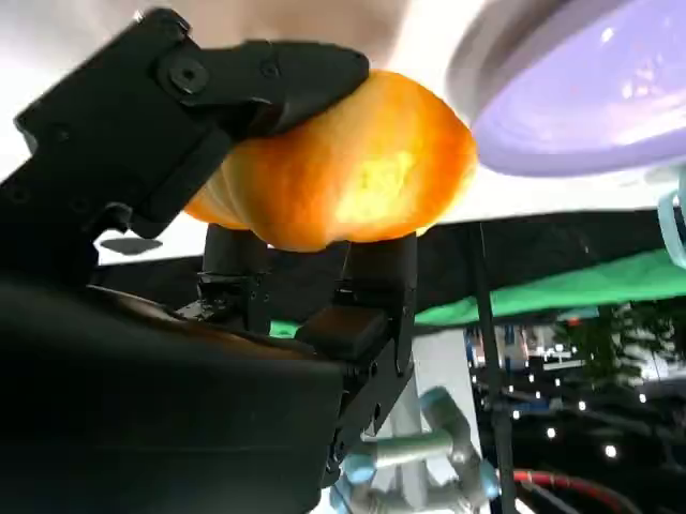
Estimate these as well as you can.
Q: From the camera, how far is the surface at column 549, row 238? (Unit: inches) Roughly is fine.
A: 30 in
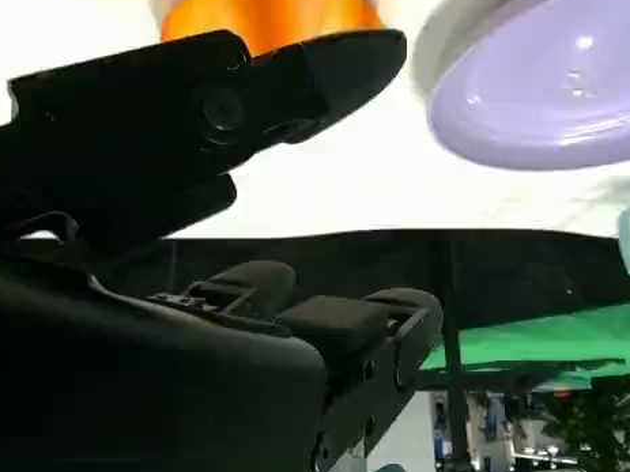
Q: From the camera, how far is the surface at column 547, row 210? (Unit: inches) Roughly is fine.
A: 20 in
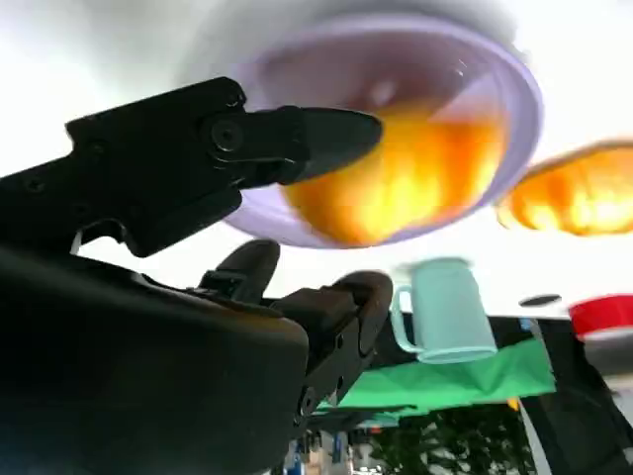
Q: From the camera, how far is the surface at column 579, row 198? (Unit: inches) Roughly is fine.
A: 10 in
